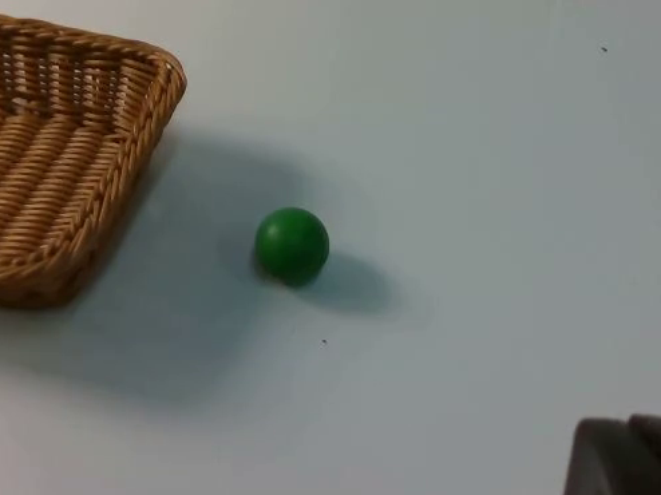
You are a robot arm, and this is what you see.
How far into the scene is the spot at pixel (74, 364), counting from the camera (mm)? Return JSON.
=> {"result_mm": 448}
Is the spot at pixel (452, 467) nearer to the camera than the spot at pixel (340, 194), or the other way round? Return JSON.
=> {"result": "spot at pixel (452, 467)"}
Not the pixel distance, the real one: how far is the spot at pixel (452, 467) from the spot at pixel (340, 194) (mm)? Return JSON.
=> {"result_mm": 203}
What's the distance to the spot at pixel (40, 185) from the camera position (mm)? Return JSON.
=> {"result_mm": 518}
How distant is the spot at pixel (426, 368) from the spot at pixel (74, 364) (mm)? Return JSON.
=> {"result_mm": 196}
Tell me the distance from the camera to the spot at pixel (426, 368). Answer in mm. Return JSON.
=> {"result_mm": 463}
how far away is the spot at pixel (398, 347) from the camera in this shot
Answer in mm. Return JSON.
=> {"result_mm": 471}
